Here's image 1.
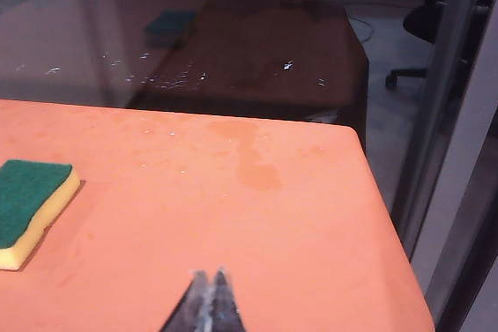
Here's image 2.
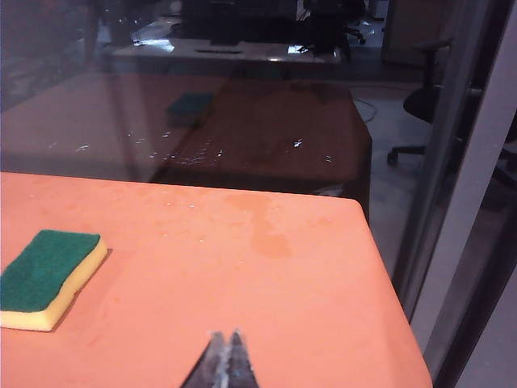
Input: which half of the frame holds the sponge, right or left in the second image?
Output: Left.
